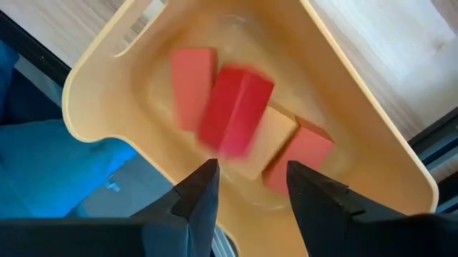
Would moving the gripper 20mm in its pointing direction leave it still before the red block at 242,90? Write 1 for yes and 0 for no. 1
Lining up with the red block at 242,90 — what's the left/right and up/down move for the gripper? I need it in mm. left: 5mm / up: 29mm
